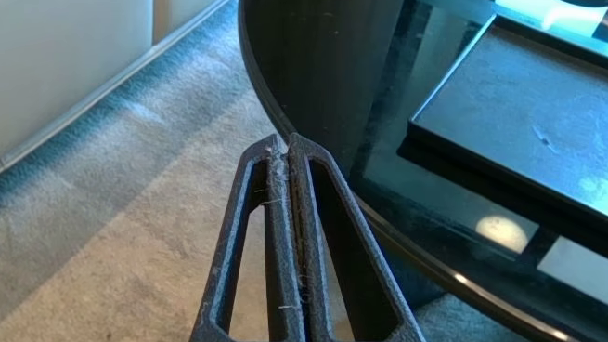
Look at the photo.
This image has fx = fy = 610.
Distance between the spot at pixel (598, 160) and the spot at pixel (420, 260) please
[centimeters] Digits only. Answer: 22.0
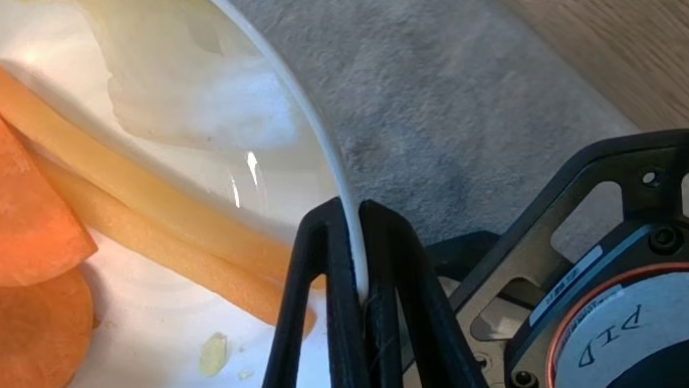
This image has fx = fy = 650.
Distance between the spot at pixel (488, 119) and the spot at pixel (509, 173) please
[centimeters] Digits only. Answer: 7.1
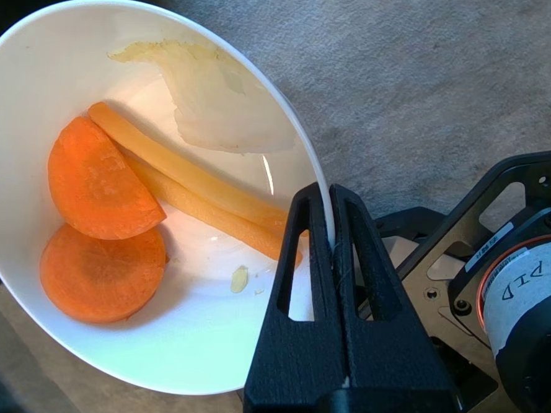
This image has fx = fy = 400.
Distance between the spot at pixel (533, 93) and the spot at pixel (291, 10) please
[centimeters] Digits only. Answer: 44.7
